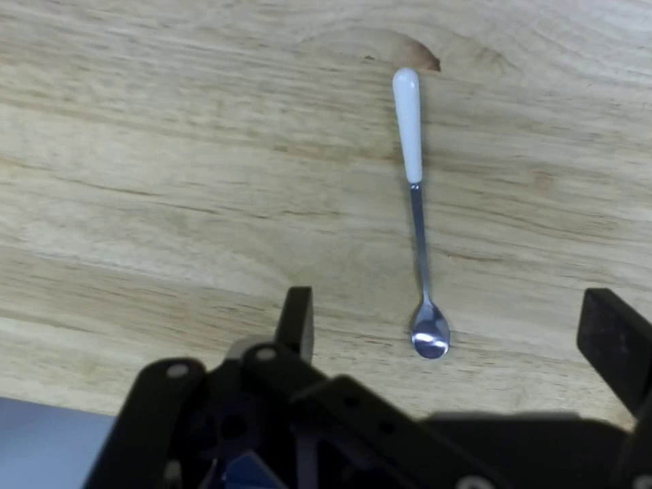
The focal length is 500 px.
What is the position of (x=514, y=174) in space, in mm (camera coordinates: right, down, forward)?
(106, -39, 273)

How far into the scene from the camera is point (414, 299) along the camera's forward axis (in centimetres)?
31.0

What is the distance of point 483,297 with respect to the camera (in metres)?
0.304

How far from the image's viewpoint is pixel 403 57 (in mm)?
258

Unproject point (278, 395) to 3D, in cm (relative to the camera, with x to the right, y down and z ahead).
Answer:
(-1.0, 3.1, 10.2)

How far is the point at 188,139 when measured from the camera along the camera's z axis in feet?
0.943

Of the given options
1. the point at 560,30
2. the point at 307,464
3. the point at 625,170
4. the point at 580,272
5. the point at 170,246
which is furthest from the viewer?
the point at 170,246

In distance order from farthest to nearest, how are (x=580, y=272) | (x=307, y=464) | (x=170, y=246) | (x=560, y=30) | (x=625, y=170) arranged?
(x=170, y=246)
(x=580, y=272)
(x=625, y=170)
(x=560, y=30)
(x=307, y=464)

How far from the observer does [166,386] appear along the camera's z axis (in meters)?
0.103

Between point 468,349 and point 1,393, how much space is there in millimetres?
336

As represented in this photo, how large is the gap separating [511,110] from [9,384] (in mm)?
386

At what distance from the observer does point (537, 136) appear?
0.866 feet

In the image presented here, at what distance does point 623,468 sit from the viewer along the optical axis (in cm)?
7.0

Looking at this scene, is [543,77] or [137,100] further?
[137,100]

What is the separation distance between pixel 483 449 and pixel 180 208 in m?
0.253

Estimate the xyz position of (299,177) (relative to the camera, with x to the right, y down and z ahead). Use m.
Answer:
(-0.015, -0.039, 0.288)

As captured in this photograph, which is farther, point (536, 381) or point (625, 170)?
point (536, 381)

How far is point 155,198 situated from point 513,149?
0.209m

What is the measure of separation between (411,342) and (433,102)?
151mm

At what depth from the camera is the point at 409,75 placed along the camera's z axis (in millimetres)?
254

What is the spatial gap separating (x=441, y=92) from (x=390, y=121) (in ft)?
0.101

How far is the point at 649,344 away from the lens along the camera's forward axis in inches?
4.73

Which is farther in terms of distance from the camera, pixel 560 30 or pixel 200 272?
pixel 200 272
